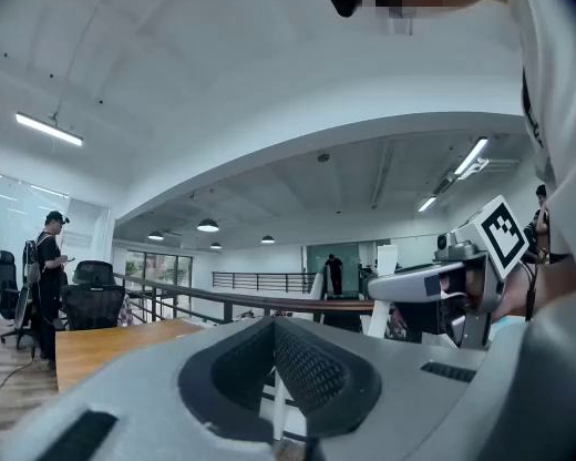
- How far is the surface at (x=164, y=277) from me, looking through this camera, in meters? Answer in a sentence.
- The surface at (x=164, y=277) appears at a camera distance of 5.880 m.
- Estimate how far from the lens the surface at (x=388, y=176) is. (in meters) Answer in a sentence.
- The range from the camera to the surface at (x=388, y=176) is 4.034 m.
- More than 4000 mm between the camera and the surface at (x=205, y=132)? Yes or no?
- no
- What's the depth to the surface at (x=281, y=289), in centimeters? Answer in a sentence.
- The surface at (x=281, y=289) lies at roughly 686.7 cm from the camera.
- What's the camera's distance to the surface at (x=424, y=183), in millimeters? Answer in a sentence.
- From the lens, the surface at (x=424, y=183) is about 4350 mm away.
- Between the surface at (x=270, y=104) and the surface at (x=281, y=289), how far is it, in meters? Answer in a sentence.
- The straight-line distance between the surface at (x=281, y=289) and the surface at (x=270, y=104) is 6.628 m.
